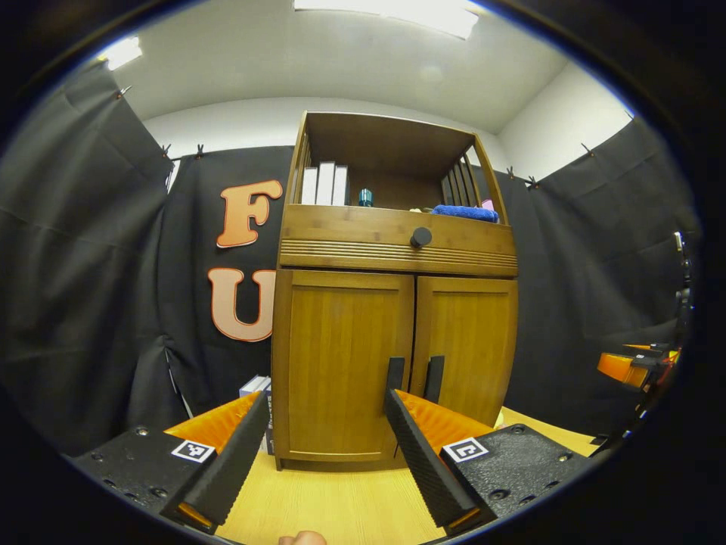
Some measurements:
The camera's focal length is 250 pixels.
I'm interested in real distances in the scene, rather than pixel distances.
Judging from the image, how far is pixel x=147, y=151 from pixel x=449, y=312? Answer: 1263 mm
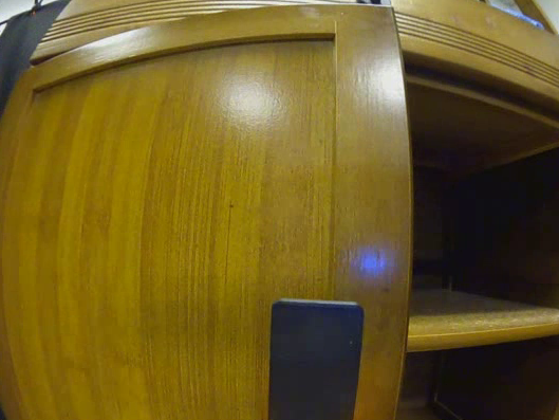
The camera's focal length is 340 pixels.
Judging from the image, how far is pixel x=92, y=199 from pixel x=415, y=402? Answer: 687 mm
